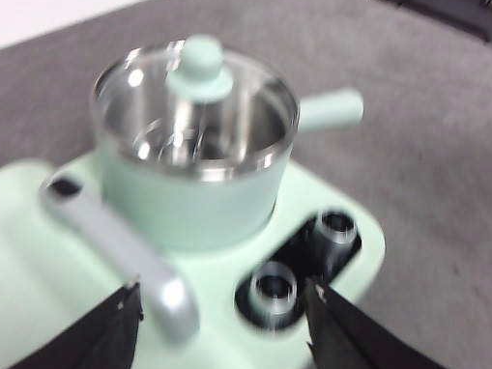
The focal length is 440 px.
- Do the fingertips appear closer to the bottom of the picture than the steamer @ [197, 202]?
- Yes.
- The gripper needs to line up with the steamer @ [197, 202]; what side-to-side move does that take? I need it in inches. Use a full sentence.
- Lining my fingers up with the steamer @ [197, 202] takes a sideways move of 0.7 in left.
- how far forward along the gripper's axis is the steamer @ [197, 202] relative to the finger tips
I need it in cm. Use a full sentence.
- Along the gripper's pointing direction, the steamer @ [197, 202] lies ahead of the fingertips by 17.0 cm.
